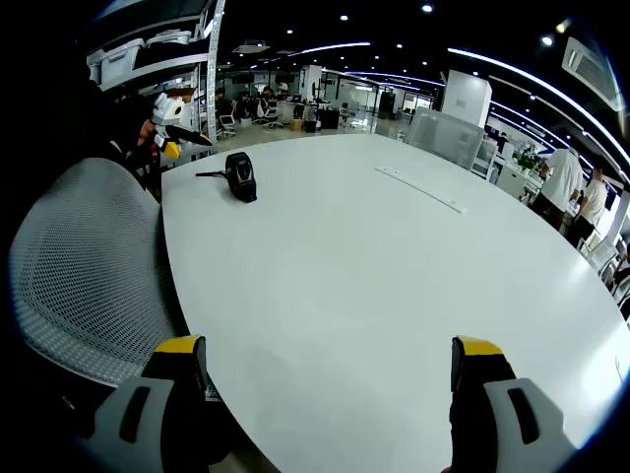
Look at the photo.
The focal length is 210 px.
From where this photo was taken, how far away is the spot at pixel (x=433, y=387)? No need to be exact.
Looks like 16cm.
Find the depth of the spot at pixel (x=439, y=201). No need to be exact.
50cm or so.
depth of the spot at pixel (x=300, y=112)
No need to be exact.
427cm or so.
how far away is the spot at pixel (x=275, y=147) from the spot at pixel (x=433, y=387)
No need to be exact.
83cm or so.
i need the depth for the spot at pixel (x=396, y=217)
No need to be exact.
Approximately 41cm.
distance from camera to the spot at pixel (x=312, y=81)? No need to be exact.
It's about 468cm away.
Depth estimate for the spot at pixel (x=260, y=130), please. No need to be exact.
Depth: 421cm.
What's the spatial distance between the spot at pixel (x=396, y=217) and the spot at pixel (x=260, y=130)? No need to be exact.
About 485cm, straight-line.
